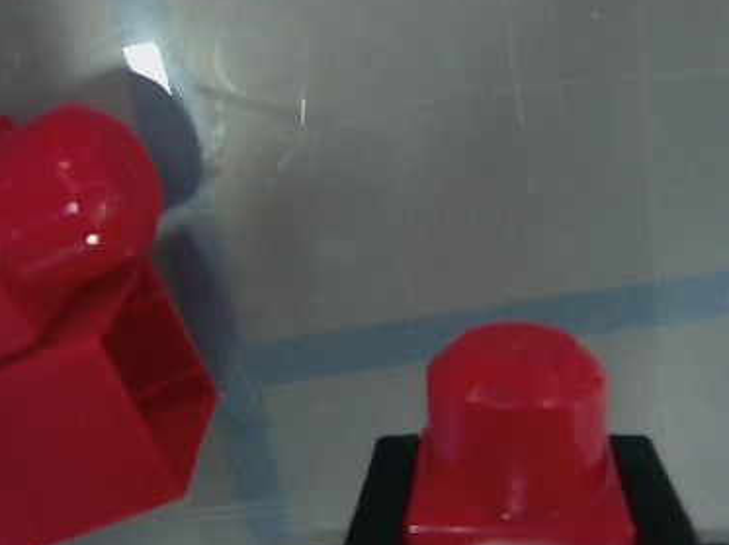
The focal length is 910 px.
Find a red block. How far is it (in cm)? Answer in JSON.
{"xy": [518, 532], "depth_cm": 11.9}
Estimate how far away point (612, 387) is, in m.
0.188
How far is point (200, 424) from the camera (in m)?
0.157
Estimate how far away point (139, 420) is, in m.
0.138
